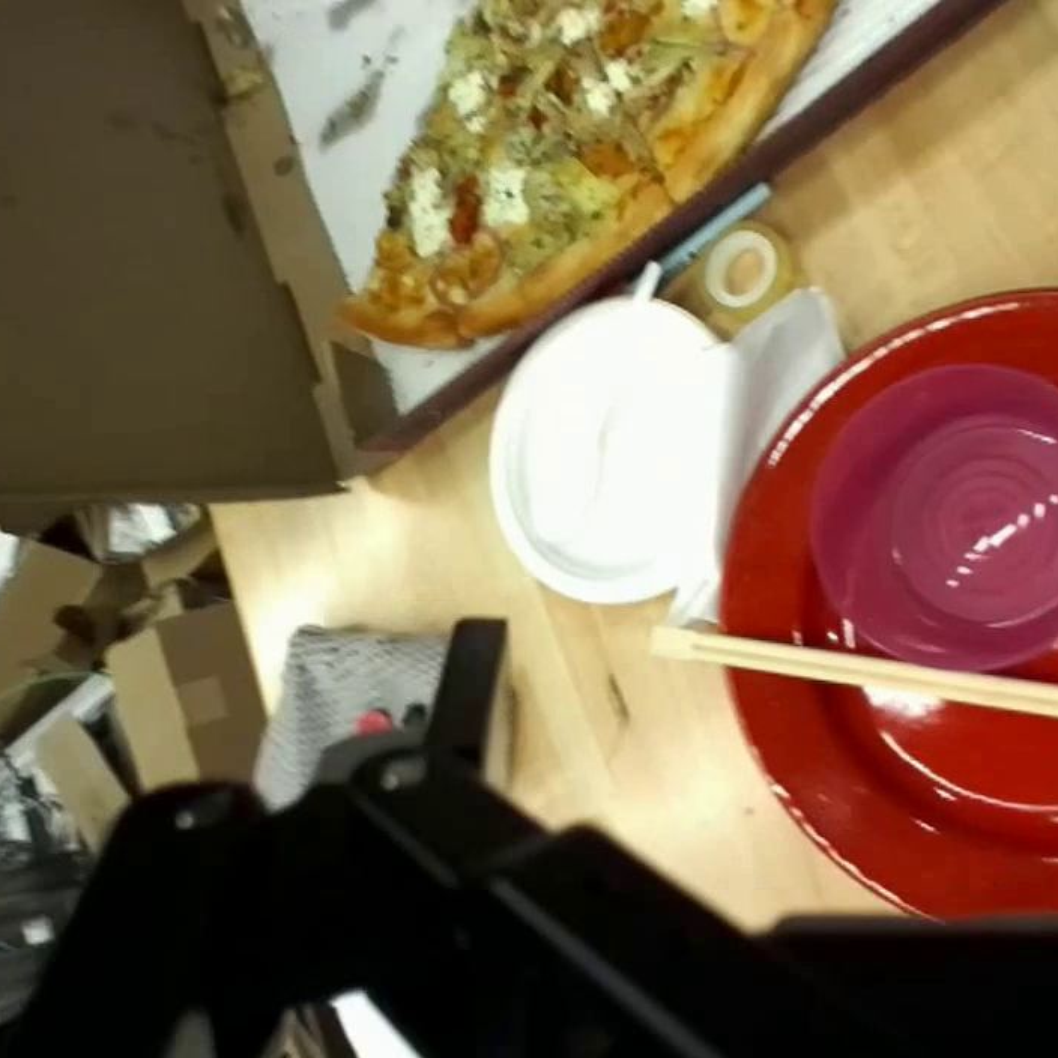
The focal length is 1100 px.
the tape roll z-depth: 524 mm
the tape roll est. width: 59 mm
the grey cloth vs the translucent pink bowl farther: the grey cloth
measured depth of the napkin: 506 mm
